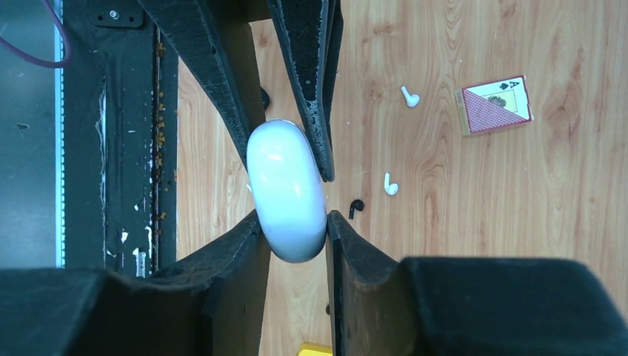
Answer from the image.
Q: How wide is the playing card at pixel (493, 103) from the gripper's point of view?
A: 2.5 in
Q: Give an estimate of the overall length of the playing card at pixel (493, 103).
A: 3.7 in
